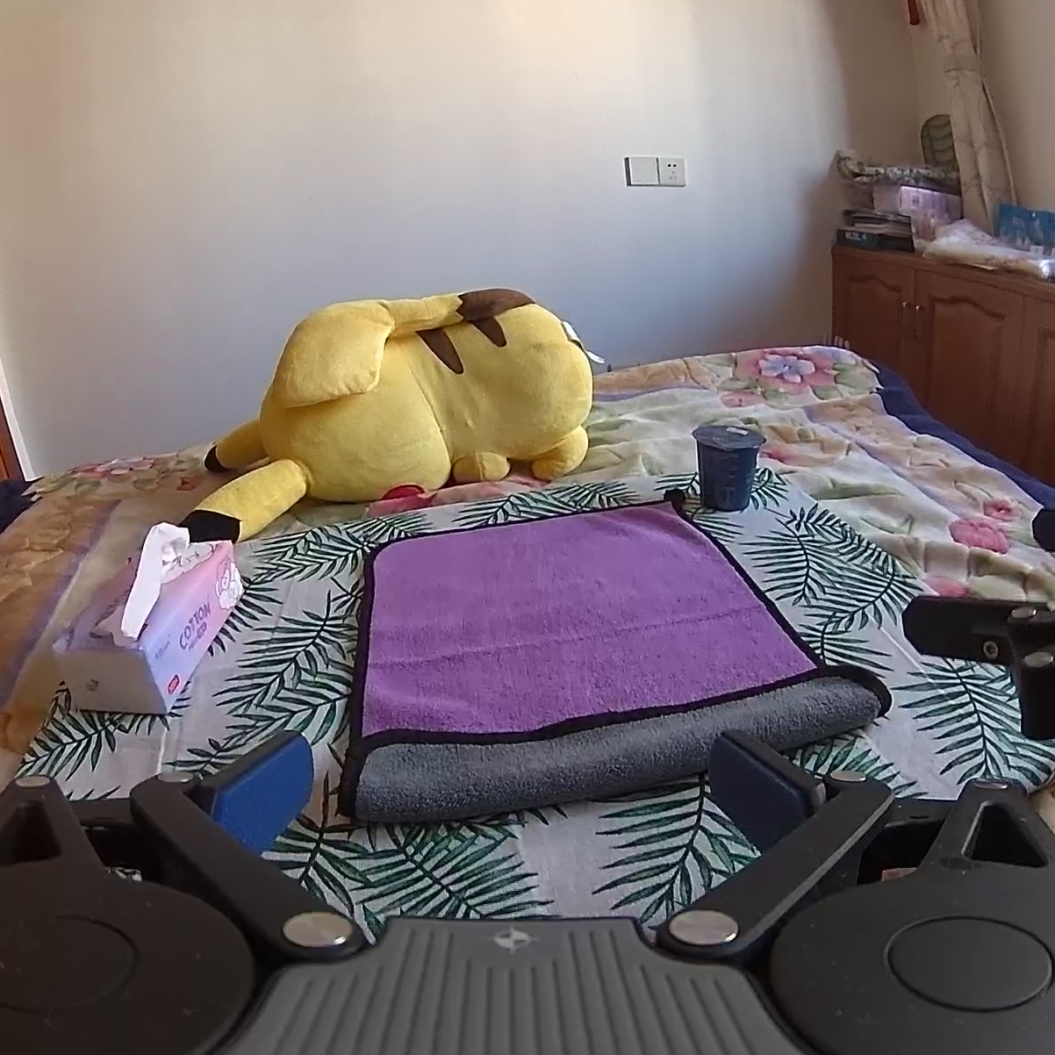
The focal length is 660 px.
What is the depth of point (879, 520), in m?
0.601
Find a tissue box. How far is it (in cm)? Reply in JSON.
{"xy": [159, 633], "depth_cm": 38.0}
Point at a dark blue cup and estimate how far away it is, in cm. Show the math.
Location: (725, 466)
Endpoints: (723, 511), (729, 426)
Size in the image = sqrt((729 - 723)^2 + (511 - 426)^2) = 85 px
Actual size: about 7.9 cm
Depth = focal length * actual size / size in the image = 660 * 7.9 / 85 = 61.3 cm
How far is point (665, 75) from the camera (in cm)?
132.6
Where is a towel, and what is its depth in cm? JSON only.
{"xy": [580, 620], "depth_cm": 44.1}
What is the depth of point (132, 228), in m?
1.292
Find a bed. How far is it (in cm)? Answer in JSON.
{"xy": [905, 470], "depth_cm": 69.1}
